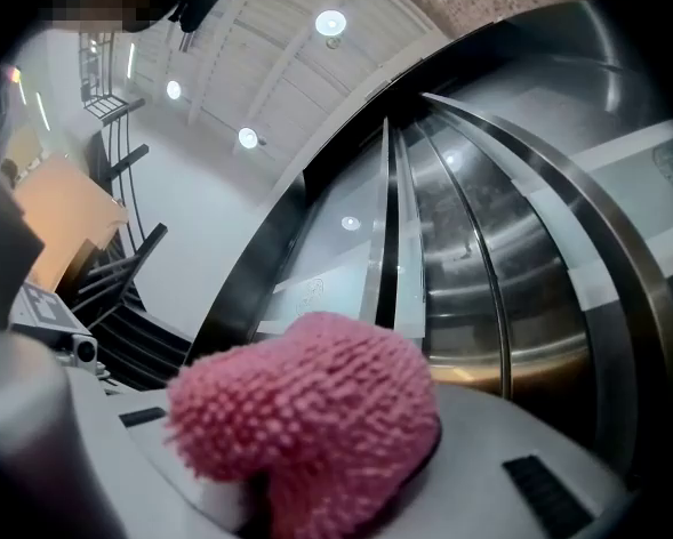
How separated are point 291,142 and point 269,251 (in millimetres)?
4440

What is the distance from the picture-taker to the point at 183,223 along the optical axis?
3.111 meters

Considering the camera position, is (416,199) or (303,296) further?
(303,296)

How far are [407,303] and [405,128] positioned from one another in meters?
0.911

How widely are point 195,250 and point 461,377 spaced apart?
14.824 ft

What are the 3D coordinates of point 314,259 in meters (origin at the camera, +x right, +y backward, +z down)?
(-0.082, -0.647, -0.037)

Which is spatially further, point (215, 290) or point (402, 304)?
point (215, 290)

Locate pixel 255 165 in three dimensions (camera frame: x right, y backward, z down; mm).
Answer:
(-2481, -4551, -3265)

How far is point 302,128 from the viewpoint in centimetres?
355.0

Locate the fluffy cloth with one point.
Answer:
(309,423)

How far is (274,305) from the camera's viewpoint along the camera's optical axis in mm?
709

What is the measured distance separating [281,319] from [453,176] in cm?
64.6

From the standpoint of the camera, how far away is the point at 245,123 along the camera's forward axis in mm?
3515

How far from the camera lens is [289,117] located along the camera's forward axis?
3.340 m

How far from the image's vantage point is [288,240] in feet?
3.535

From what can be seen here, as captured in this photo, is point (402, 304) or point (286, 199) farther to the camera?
point (286, 199)

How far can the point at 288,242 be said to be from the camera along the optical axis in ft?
3.520

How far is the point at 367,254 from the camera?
412mm
